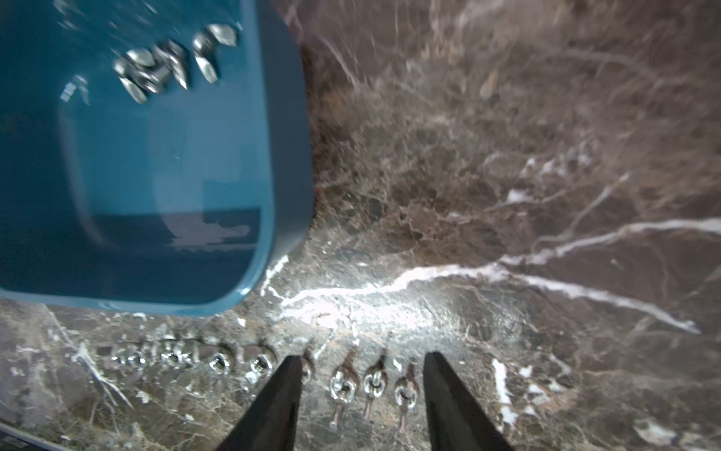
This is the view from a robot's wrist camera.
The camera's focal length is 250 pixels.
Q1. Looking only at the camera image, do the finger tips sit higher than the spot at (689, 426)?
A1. Yep.

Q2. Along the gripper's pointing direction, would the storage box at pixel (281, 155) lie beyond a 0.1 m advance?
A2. nope

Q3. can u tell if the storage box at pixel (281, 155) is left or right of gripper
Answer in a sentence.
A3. I'm going with left.

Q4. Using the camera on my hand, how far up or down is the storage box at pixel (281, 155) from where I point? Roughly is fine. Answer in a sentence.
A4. Shift 0.06 m up to line up.

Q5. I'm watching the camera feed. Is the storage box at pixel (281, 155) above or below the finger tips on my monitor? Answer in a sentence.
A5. In the image, the storage box at pixel (281, 155) is above the finger tips.

